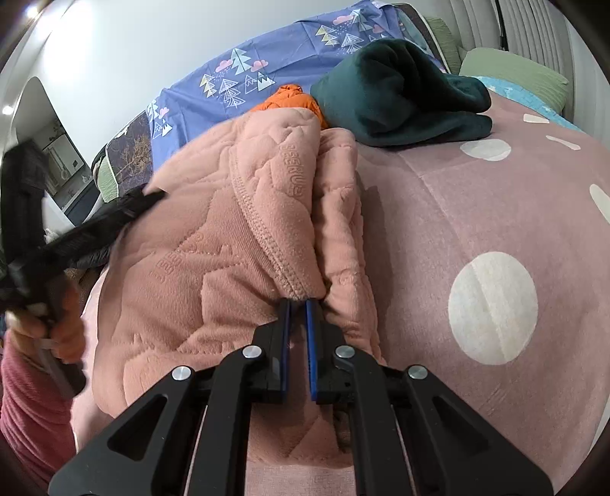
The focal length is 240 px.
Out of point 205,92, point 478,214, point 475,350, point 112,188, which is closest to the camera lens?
point 475,350

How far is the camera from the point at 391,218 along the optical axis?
7.02 inches

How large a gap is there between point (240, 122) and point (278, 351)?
0.20 m

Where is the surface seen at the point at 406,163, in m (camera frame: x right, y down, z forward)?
(0.111, -0.091, 0.220)

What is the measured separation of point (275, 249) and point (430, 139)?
0.852 feet

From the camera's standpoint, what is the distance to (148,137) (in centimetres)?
101.7

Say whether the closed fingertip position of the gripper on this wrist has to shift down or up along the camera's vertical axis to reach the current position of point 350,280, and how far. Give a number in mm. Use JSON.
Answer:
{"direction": "up", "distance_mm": 21}

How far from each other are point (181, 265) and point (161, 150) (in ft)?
3.94

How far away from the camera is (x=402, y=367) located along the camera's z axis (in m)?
0.11

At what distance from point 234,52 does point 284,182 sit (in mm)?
1158

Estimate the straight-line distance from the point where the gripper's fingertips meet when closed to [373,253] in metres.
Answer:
0.07

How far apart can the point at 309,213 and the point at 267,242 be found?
1.23 inches

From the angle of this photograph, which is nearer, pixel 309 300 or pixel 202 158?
pixel 309 300

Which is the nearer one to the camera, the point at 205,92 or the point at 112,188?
the point at 205,92

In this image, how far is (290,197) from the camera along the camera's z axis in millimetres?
125

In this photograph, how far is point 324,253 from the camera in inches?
4.98

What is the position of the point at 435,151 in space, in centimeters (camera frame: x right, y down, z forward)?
(15.2, -11.0, 21.7)

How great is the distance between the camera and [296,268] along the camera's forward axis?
0.11m

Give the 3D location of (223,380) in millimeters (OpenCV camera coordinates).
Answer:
(-24, 40, 61)

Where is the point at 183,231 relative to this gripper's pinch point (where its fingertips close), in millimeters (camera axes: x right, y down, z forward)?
(-76, -48, 7)

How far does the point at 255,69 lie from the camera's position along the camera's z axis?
0.82 m

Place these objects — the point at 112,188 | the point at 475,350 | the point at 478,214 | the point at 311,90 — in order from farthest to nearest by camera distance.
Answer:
the point at 112,188
the point at 311,90
the point at 478,214
the point at 475,350

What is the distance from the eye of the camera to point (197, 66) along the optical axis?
873 millimetres

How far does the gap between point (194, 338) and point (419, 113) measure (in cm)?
30.8

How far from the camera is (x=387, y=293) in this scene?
14.0cm

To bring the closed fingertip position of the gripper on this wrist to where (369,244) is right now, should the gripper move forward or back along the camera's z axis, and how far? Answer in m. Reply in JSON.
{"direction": "forward", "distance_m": 0.043}

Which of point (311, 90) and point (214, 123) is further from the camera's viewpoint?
point (214, 123)
